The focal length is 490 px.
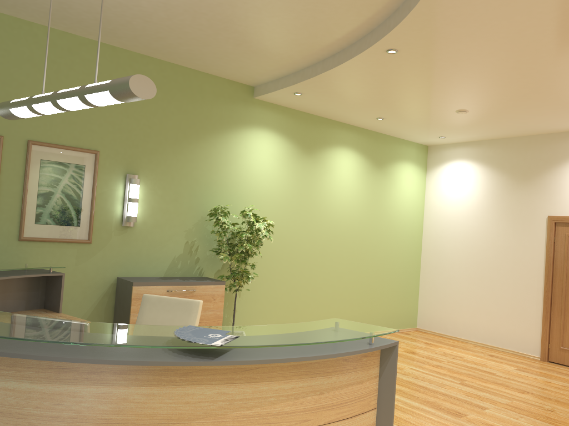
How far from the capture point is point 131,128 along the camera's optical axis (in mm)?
5524

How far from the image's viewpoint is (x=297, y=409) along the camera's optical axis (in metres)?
2.21

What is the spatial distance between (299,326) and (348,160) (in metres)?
5.44

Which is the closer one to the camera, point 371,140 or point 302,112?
point 302,112

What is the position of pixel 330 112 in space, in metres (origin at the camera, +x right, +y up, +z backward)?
(0.66, 1.44, -7.02)

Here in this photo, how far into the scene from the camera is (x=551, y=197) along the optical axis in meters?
7.24

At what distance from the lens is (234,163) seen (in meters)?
6.38

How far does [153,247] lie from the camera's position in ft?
18.7

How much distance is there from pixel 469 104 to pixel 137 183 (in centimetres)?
410

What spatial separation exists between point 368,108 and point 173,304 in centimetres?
411

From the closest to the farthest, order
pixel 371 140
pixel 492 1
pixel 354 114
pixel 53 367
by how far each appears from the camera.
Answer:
pixel 53 367 < pixel 492 1 < pixel 354 114 < pixel 371 140

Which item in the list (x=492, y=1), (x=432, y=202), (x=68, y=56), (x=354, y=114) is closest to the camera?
(x=492, y=1)

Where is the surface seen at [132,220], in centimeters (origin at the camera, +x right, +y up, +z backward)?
(-167, -8, -540)

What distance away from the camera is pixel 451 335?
27.3 feet

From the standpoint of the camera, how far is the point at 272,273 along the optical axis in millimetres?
6799

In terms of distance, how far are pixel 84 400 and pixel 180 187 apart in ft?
13.6

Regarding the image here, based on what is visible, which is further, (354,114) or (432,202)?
(432,202)

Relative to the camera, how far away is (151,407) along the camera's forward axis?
197cm

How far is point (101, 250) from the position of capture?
5336 millimetres

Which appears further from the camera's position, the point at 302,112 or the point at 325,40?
the point at 302,112

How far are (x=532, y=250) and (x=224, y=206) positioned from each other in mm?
4717

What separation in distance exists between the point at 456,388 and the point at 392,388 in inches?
133

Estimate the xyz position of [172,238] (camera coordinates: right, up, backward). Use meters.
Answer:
(-1.33, -0.30, -5.86)
